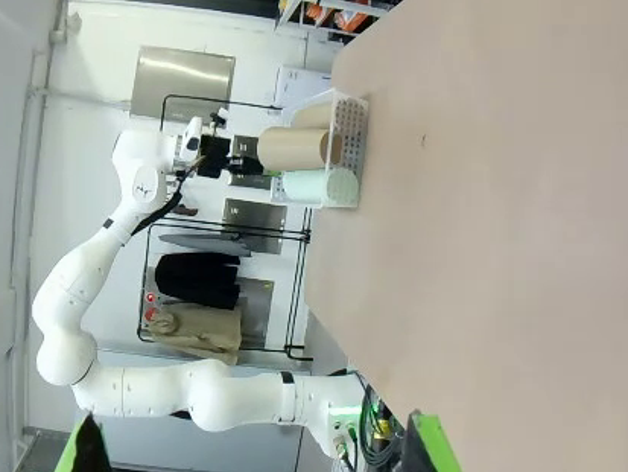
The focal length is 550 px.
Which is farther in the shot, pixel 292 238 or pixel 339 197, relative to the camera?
pixel 292 238

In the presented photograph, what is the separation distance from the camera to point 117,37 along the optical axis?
3.87 m

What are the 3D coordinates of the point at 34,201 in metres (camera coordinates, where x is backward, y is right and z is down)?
(-3.824, -2.118, -0.282)

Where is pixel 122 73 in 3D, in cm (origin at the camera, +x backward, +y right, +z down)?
(-389.5, -142.7, -124.9)

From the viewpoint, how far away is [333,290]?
106.9 centimetres

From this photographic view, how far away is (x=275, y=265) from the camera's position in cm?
435.3

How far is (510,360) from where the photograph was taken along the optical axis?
46.6 cm

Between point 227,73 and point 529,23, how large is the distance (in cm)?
385.5

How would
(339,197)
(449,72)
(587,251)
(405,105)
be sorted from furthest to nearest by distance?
(339,197), (405,105), (449,72), (587,251)

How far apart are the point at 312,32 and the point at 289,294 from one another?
210.7cm

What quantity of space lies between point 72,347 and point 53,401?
3.83 meters

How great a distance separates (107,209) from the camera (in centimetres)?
396.0

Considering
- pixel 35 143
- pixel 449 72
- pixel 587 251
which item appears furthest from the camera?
pixel 35 143

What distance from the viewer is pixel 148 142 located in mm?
1067

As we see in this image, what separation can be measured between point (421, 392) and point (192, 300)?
3.76m

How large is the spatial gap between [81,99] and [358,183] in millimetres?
3510

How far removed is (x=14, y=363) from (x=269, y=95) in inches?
116.09

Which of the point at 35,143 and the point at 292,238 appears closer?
the point at 35,143

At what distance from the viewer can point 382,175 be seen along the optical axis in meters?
0.87

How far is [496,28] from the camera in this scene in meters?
0.54

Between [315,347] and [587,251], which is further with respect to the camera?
[315,347]

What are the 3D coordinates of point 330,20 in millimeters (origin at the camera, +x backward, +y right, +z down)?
(-3442, 133, -1410)

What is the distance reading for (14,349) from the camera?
3.88 m
